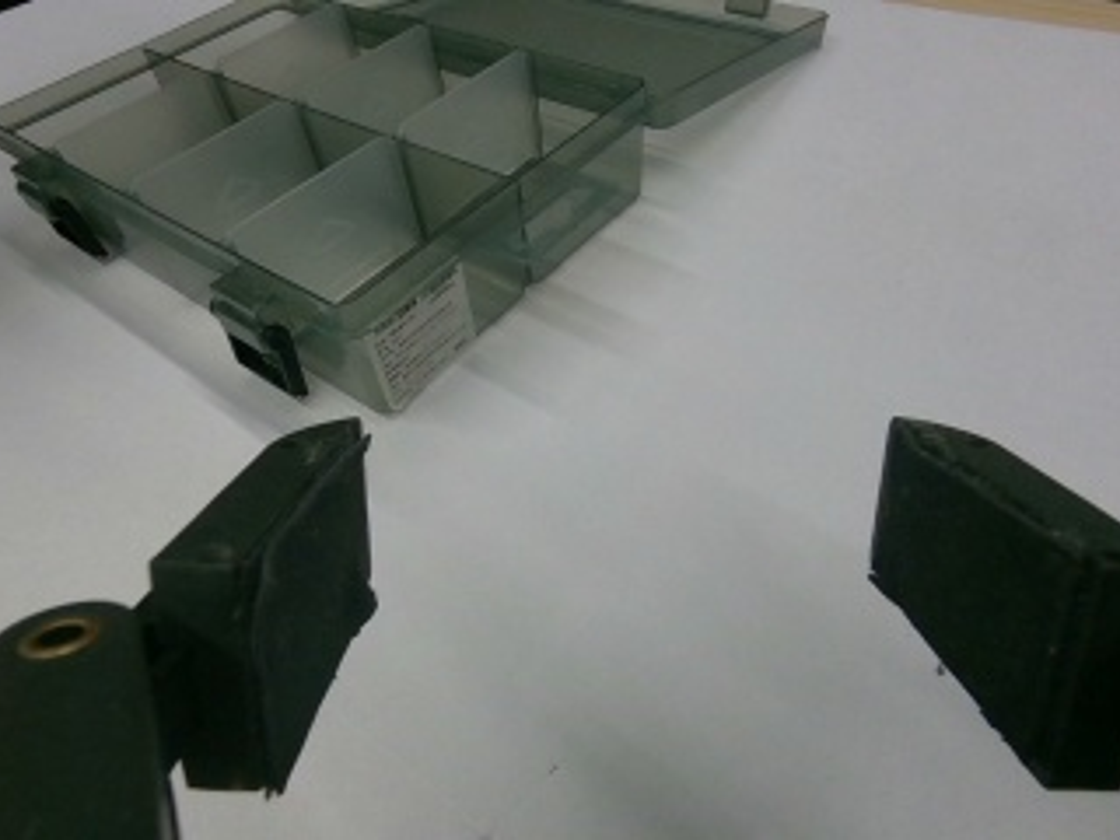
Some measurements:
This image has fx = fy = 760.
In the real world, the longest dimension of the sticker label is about 0.034 metres.
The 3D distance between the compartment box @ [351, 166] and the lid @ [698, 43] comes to 0.193 metres.
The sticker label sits 0.202 metres from the camera.
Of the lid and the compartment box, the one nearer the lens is the compartment box.
